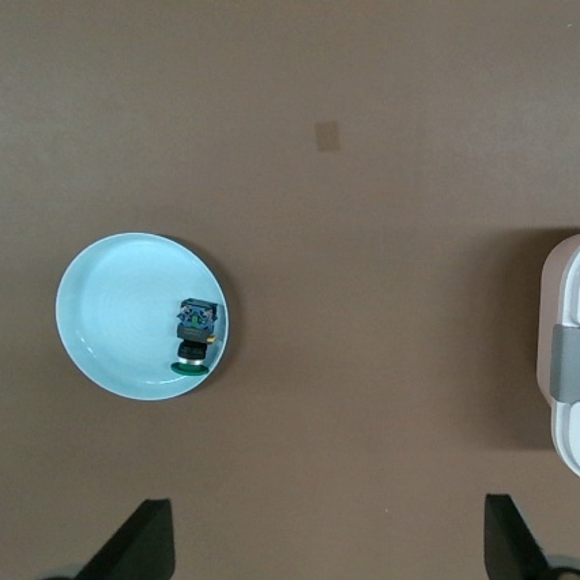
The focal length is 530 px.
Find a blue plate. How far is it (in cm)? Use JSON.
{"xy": [123, 292], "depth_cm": 57.4}
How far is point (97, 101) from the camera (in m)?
0.536
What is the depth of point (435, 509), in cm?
63.2
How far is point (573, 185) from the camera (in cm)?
55.3
